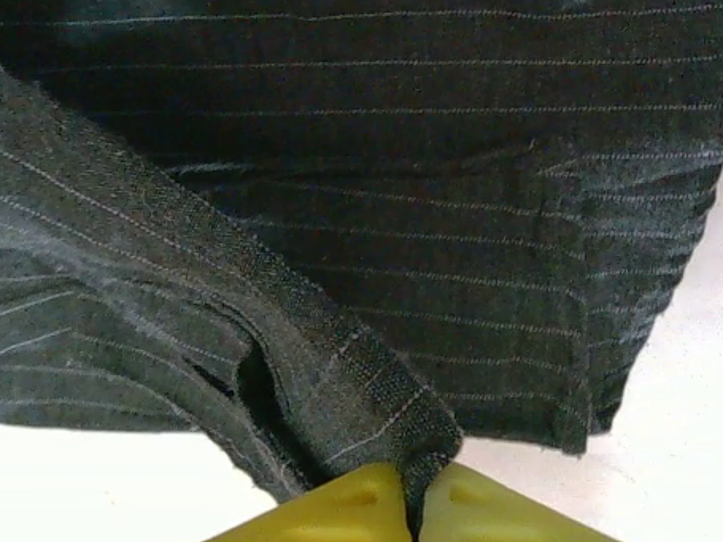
Question: The charcoal shirt at (380, 131) further away than the point at (118, 201)?
Answer: yes

Question: Depth reading at the point at (344, 224)?
Answer: 16.7 centimetres

Question: The point at (614, 437) and the charcoal shirt at (380, 131): distance?
Answer: 12.3 centimetres

Question: How far does the point at (466, 541) lie from the point of view of this shot?
Answer: 7.0 centimetres

Question: Camera-to-point at (127, 490) range?
Answer: 22.5 centimetres

Question: How far from the camera would you say the point at (5, 223) is?
Answer: 15.3 centimetres

